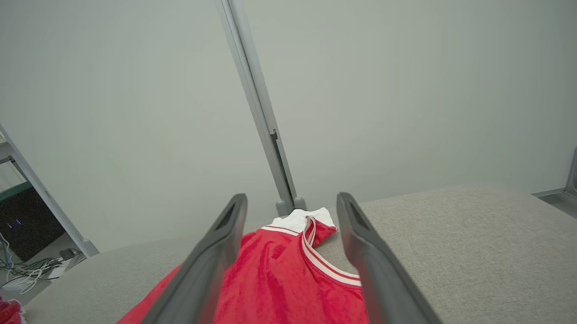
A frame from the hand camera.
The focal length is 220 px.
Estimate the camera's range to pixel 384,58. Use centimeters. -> Around 61.8 cm.
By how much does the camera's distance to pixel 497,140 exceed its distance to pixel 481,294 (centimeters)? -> Around 44.4 cm, I think.
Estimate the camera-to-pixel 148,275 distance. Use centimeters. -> Estimated at 42.3 cm.
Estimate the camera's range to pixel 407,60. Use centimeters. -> It's about 61.4 cm away.
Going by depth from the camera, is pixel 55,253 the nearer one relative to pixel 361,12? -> No.
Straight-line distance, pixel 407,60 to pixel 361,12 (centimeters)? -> approx 18.2 cm
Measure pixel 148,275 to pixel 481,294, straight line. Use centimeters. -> Close to 52.0 cm.
